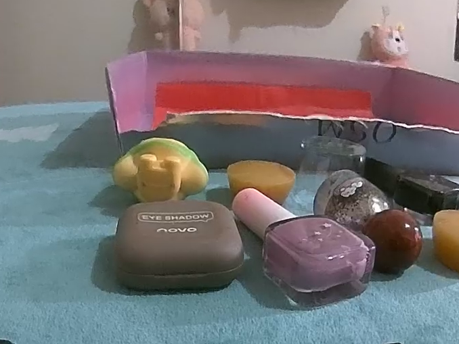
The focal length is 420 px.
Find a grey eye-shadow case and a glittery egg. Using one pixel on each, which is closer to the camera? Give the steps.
Grey eye-shadow case: at (178, 253), depth ~ 14.8 cm
Glittery egg: at (351, 202), depth ~ 17.3 cm
Comparison: 14.8 < 17.3
Closer to the camera: grey eye-shadow case
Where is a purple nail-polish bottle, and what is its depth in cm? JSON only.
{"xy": [317, 256], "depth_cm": 14.1}
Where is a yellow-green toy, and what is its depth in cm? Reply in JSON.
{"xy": [159, 172], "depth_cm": 19.8}
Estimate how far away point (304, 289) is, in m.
0.141
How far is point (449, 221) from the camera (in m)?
0.168
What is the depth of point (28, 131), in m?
0.385
